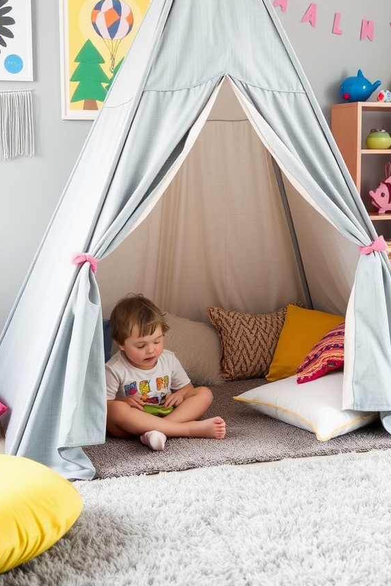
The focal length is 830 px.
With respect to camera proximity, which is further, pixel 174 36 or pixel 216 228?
pixel 216 228

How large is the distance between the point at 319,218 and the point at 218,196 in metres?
0.50

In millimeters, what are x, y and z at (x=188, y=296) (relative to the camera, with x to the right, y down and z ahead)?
(-32, 14, 3748)

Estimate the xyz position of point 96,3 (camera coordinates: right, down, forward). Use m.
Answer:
(-0.45, -1.32, 3.78)

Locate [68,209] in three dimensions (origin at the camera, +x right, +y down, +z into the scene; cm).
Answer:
(-47, -31, 310)

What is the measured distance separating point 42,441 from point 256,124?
1280 millimetres

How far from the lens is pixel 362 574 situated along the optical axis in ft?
6.37

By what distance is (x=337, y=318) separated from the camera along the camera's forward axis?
351 cm

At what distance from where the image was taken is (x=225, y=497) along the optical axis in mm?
2407

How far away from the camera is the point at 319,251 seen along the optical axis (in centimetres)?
349

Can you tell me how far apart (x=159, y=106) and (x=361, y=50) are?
181cm

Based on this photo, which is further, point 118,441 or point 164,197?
point 164,197

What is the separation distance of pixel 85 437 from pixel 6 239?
153cm

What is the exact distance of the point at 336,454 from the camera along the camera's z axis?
2.81m

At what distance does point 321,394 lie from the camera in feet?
9.81

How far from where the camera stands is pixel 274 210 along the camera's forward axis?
3708mm

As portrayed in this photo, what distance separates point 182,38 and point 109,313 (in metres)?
1.27

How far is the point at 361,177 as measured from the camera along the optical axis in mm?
4225

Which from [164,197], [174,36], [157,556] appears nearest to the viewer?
[157,556]

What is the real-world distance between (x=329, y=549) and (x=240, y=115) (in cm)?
204

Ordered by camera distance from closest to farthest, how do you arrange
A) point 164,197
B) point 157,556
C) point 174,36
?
point 157,556, point 174,36, point 164,197

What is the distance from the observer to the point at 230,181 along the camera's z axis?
3.62 metres

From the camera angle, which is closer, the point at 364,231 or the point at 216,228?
the point at 364,231
